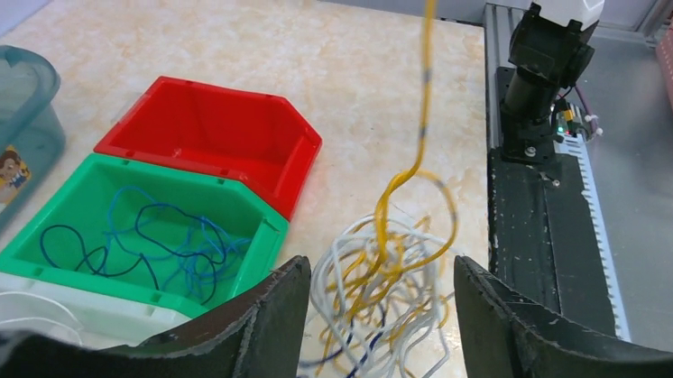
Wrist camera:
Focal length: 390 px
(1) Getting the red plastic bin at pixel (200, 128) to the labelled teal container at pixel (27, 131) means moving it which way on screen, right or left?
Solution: Left.
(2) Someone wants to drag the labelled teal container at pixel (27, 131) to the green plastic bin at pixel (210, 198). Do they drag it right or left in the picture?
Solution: Right.
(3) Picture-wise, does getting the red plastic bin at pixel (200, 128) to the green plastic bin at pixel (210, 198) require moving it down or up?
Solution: Down.
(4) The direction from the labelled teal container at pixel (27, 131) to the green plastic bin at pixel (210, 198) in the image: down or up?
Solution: Down.
